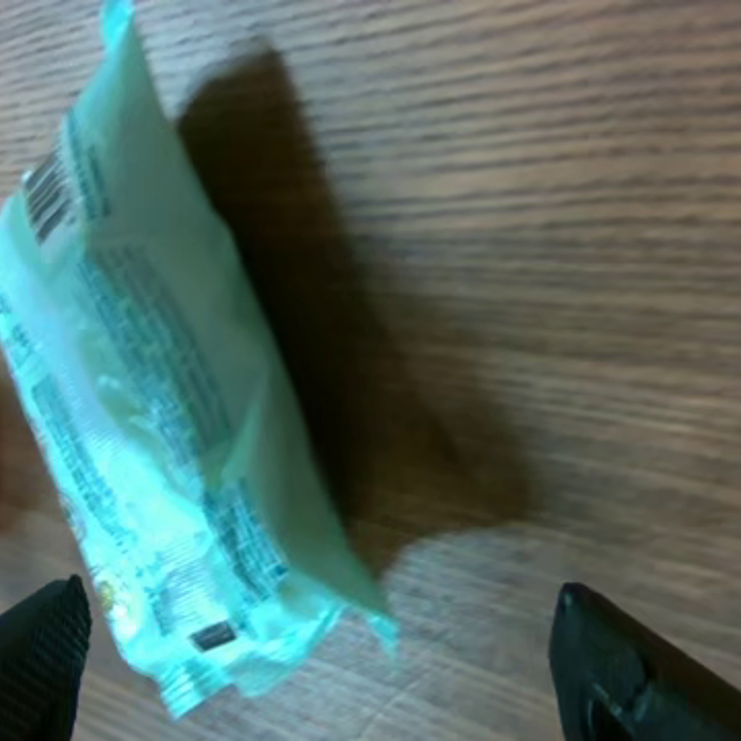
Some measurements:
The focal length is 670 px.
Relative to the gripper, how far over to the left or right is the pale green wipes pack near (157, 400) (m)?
Left: 0.027 m.

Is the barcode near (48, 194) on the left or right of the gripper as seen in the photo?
Left.

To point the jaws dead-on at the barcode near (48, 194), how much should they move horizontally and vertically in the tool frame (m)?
Left: 0.049 m, up: 0.050 m.

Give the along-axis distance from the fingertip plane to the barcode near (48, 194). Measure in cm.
5.1 cm.

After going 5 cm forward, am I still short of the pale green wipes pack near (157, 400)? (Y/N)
N.

